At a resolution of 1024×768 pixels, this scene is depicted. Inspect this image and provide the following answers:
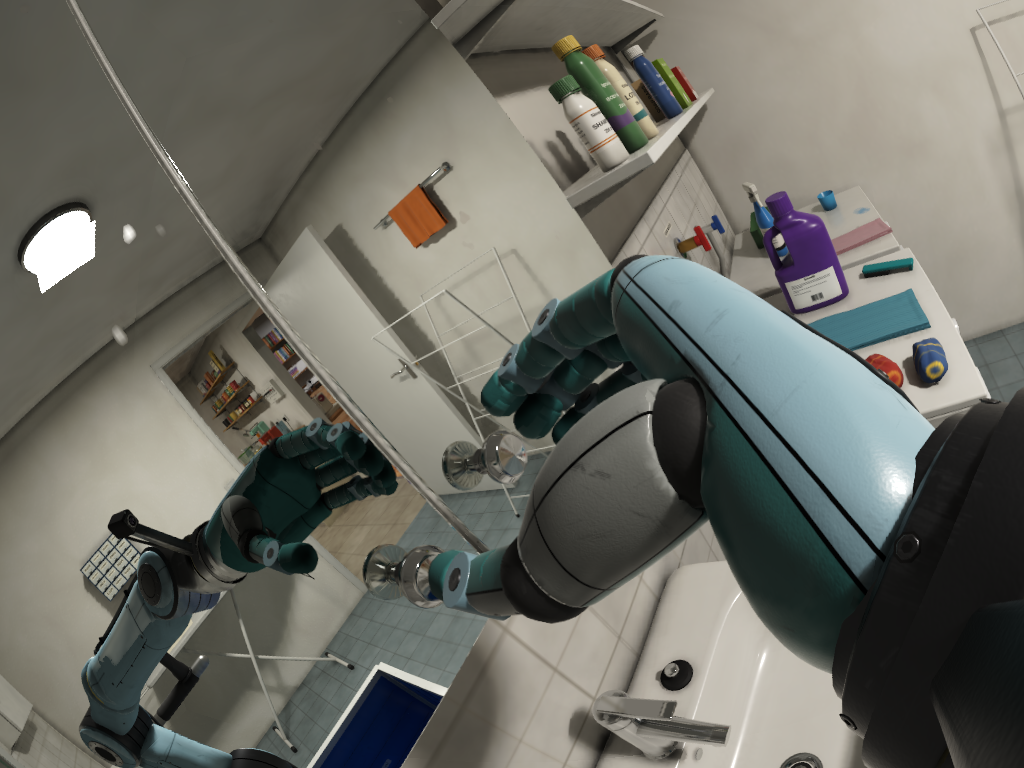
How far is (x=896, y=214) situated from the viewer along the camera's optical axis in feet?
4.421

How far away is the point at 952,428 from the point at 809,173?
191.9 cm

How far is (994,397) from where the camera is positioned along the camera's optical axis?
3.813ft

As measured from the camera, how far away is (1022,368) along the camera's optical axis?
1.115 metres

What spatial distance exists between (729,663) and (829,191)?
5.026 ft

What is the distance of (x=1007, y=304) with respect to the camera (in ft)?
4.052

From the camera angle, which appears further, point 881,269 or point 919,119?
point 919,119

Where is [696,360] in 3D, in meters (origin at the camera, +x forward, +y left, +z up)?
(0.088, -0.036, 0.005)

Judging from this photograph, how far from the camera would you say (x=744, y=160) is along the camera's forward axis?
154.4 cm

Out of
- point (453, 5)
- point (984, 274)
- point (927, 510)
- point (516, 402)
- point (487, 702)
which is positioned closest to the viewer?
point (927, 510)

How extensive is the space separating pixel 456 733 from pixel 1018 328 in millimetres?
2437

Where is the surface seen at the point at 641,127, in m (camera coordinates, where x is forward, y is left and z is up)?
(0.660, -0.202, 0.400)

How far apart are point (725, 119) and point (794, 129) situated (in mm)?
265

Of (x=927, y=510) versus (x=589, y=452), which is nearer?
(x=927, y=510)

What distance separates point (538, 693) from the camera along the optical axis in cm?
47.7

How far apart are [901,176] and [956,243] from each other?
37.0 centimetres

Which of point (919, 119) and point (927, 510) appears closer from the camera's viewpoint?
point (927, 510)

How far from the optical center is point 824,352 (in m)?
0.072

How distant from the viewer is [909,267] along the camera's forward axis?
2.719ft

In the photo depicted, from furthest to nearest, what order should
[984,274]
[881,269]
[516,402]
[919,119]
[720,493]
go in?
[984,274] → [919,119] → [881,269] → [516,402] → [720,493]

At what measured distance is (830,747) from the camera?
1.358 feet

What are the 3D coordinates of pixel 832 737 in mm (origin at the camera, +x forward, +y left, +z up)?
(424, -434, -479)

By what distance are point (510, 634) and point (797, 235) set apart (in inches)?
38.45
